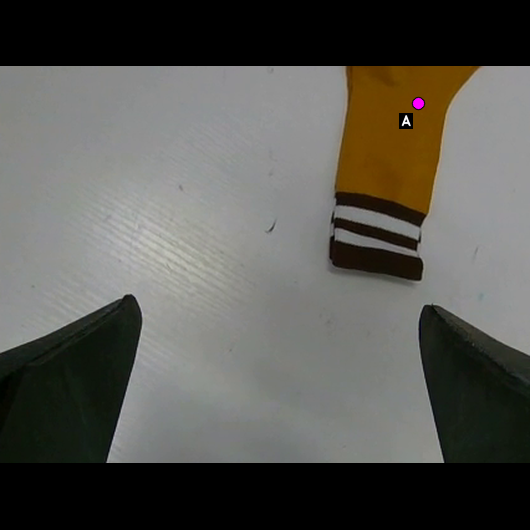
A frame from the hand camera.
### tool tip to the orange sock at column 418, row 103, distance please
around 0.293 m

